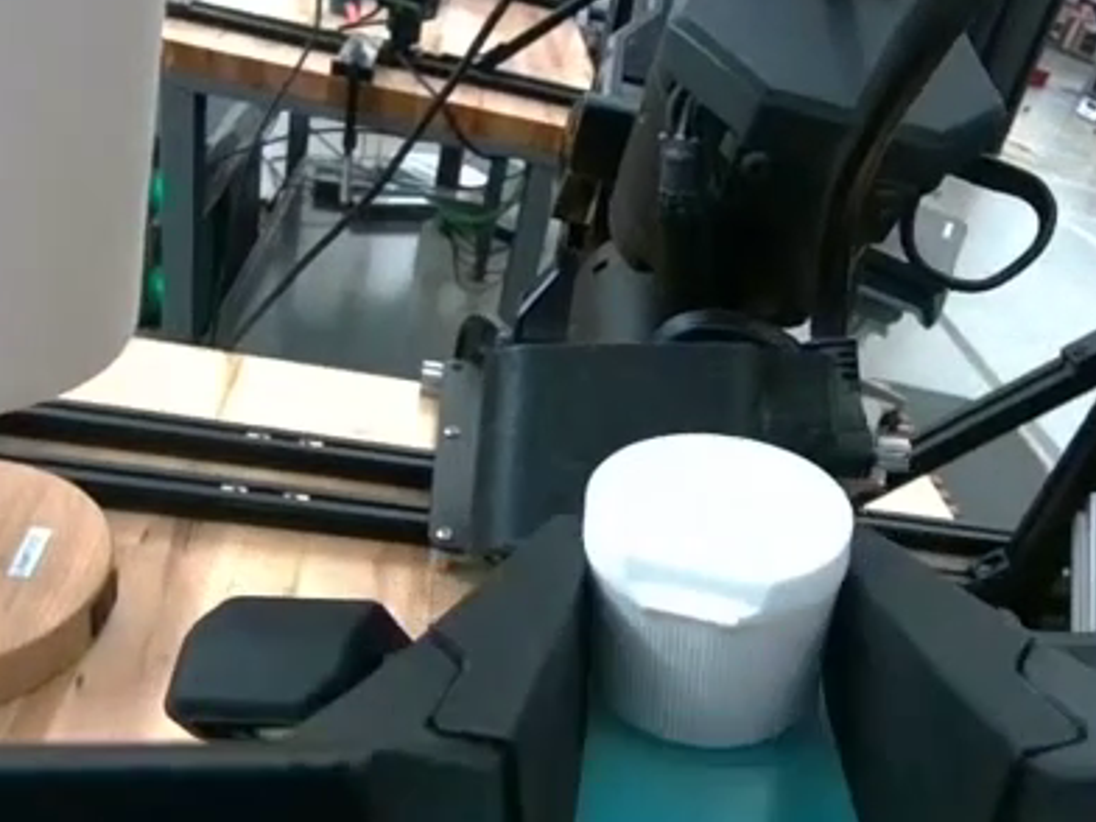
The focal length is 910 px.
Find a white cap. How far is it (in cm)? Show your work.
Location: (719, 515)
Edge pixels: (718, 437), (718, 745)
Span in pixels = 745 - 437 = 308 px
Physical span ≈ 3.3 cm
Distance from the camera = focal length · physical span / span in pixels = 910 · 3.3 / 308 = 9.8 cm
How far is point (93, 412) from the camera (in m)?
0.56
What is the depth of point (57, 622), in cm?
41.3
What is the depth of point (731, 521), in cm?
9.2
